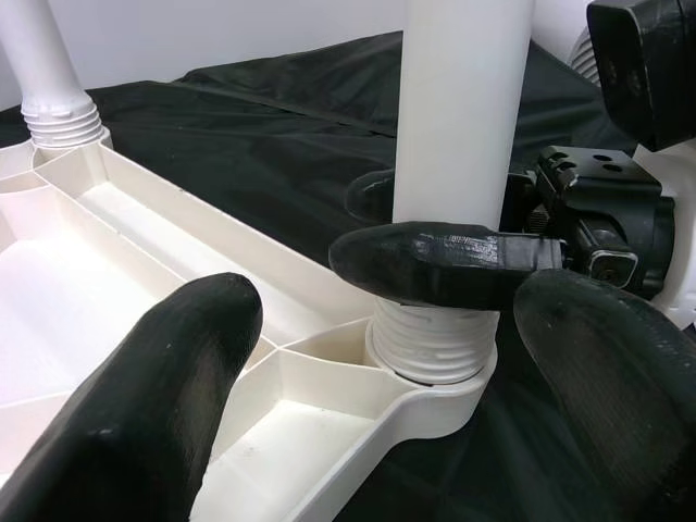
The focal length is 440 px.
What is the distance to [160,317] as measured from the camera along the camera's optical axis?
72mm

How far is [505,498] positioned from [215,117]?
0.477m

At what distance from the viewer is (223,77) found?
613mm

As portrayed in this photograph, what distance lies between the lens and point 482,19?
0.411 ft

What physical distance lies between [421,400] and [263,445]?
66mm

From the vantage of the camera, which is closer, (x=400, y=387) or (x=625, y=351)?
(x=625, y=351)

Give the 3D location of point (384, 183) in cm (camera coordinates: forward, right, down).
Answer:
(19.8, 1.3, -3.3)

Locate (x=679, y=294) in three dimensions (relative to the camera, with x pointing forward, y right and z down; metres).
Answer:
(0.148, 0.107, 0.012)

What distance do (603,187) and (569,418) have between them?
94 millimetres

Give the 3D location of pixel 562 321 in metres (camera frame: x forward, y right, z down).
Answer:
(0.083, 0.039, 0.012)

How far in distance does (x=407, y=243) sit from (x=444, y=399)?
78 mm

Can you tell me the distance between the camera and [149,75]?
53.8cm

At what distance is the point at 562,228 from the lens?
0.505ft

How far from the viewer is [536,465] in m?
0.187

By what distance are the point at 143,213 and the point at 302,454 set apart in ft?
0.725

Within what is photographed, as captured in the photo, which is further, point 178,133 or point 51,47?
point 178,133

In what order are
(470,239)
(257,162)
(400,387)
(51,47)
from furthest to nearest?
(257,162)
(51,47)
(400,387)
(470,239)

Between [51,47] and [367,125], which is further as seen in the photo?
[367,125]

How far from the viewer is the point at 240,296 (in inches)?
3.53

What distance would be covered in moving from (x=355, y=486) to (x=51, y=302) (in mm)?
200

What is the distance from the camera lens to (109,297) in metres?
0.255

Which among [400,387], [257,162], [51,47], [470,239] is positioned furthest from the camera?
[257,162]

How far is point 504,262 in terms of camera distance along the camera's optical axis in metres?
0.134
